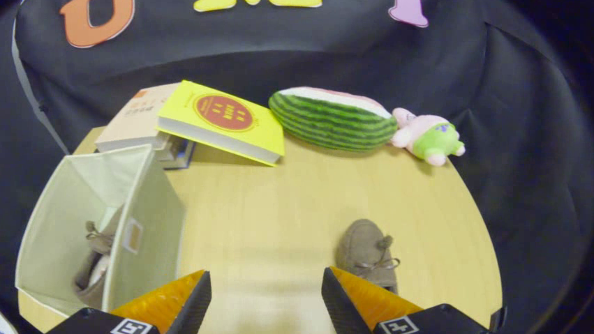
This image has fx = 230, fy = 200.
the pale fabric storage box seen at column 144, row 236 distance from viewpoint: 196 mm
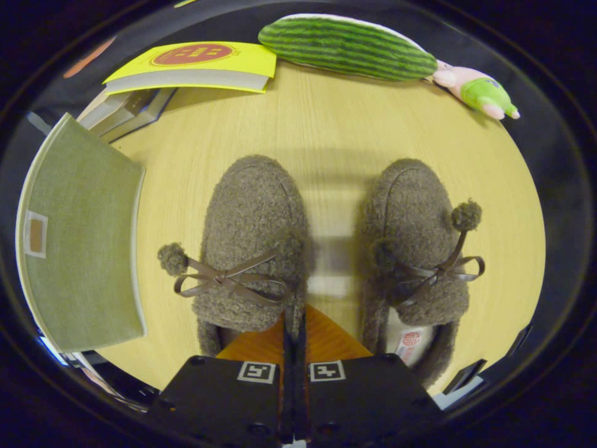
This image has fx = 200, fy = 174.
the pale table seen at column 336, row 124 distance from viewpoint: 202 mm
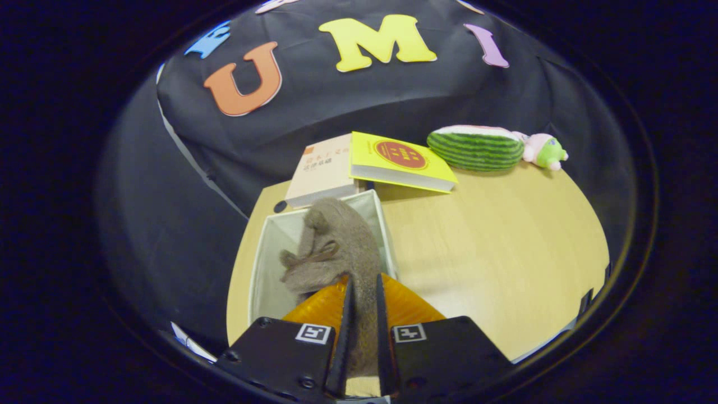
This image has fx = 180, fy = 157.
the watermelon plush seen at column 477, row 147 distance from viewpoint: 365 mm
